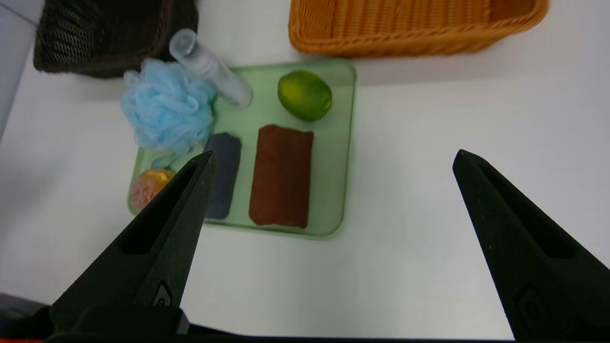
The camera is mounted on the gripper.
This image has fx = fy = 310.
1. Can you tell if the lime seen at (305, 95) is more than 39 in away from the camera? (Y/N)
N.
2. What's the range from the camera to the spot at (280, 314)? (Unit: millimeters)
About 407 mm.
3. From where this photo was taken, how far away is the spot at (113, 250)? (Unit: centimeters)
About 7.7 cm.
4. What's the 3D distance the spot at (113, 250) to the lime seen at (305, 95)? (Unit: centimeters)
About 35.5 cm.
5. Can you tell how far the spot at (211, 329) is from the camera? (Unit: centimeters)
About 42.6 cm.
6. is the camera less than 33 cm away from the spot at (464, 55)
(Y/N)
N.
